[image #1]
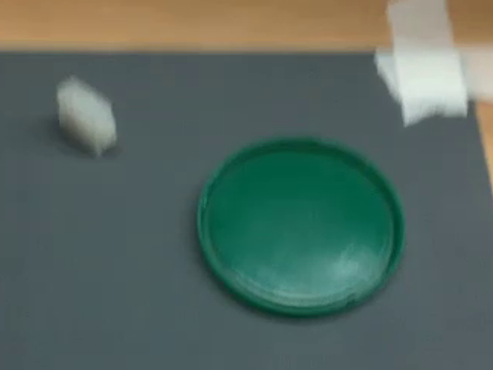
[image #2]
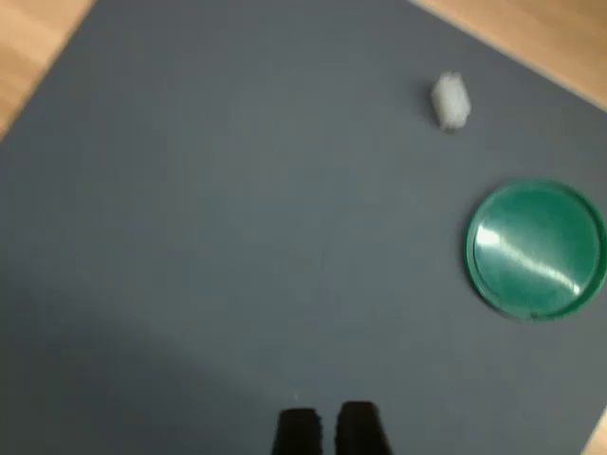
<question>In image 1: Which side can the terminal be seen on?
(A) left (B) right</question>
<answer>(A) left</answer>
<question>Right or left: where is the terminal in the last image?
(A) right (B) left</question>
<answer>(A) right</answer>
